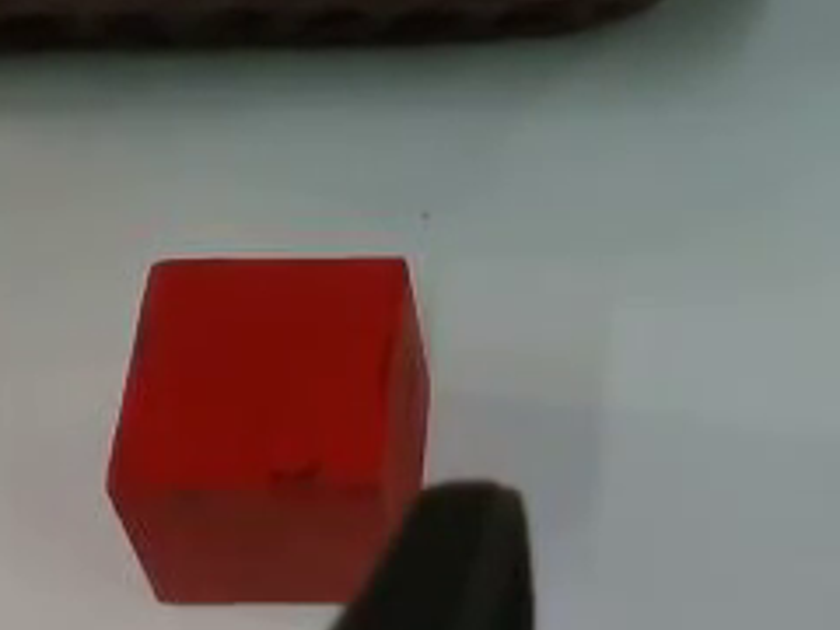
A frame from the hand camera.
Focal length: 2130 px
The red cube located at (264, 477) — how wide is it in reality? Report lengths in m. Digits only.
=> 0.059
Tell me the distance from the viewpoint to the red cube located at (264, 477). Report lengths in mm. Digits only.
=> 377
